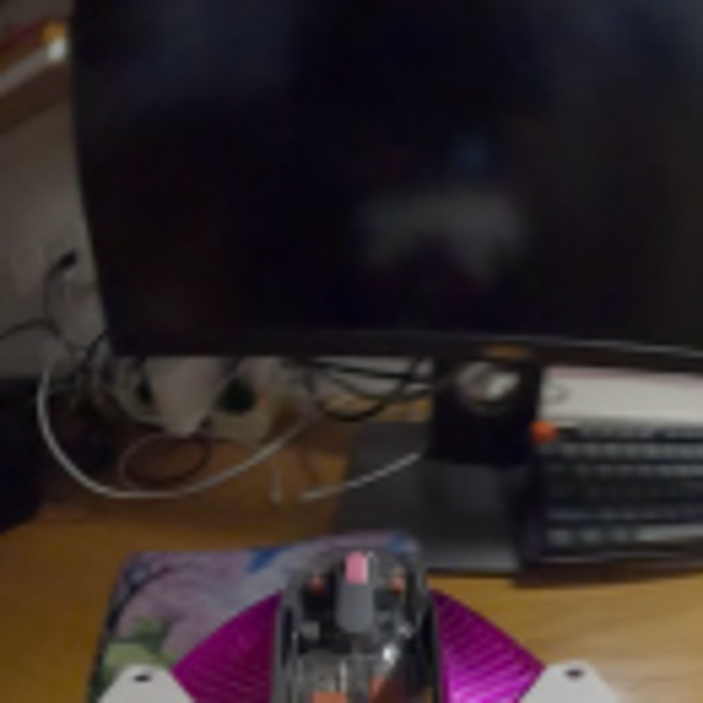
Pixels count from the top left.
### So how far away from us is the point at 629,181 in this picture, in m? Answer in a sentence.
The z-distance from the camera to the point at 629,181 is 0.222 m.

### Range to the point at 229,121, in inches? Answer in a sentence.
The distance from the camera to the point at 229,121 is 9.6 in.

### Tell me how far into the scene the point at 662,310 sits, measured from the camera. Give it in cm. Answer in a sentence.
In camera coordinates, the point at 662,310 has a depth of 24.8 cm.

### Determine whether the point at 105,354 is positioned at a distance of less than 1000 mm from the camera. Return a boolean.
true

